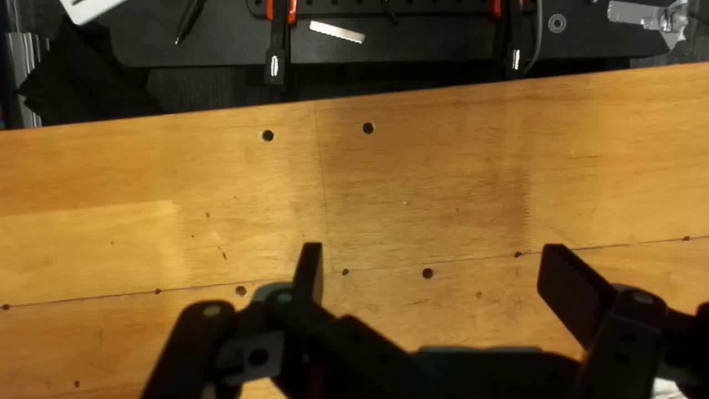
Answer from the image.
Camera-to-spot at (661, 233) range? 34.8cm.
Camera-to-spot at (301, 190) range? 33.9cm.
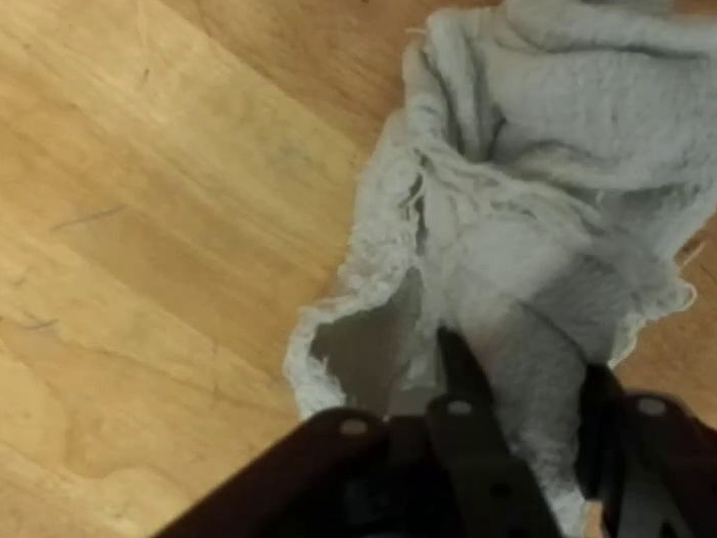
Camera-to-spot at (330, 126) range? 20.7cm.
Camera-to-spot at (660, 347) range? 22.4cm.
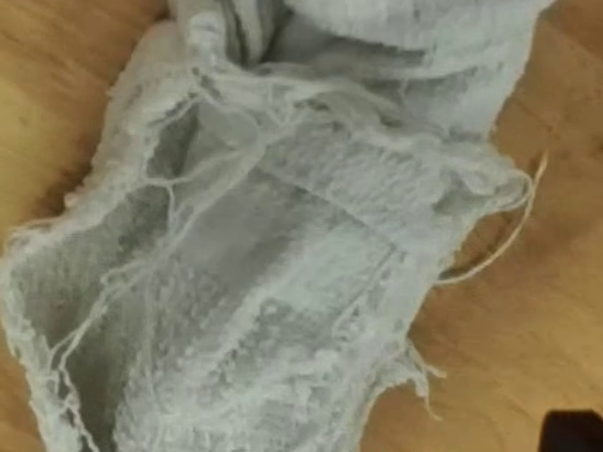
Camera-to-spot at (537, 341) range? 27.9cm.
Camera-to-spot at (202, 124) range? 20.2cm.
